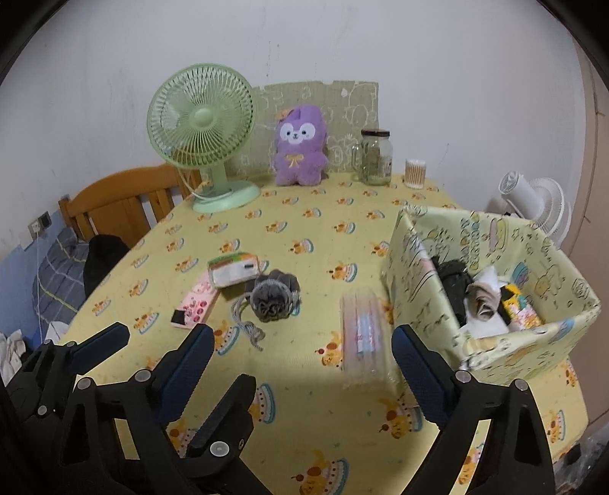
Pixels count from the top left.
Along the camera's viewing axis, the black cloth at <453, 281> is 0.164 m out.
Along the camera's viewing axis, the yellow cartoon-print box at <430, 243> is 0.213 m out.
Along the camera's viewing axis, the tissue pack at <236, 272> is 0.238 m out.
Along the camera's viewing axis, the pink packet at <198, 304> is 0.246 m out.
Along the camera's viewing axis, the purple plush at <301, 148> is 0.515 m out.
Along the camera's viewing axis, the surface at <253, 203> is 0.502 m out.
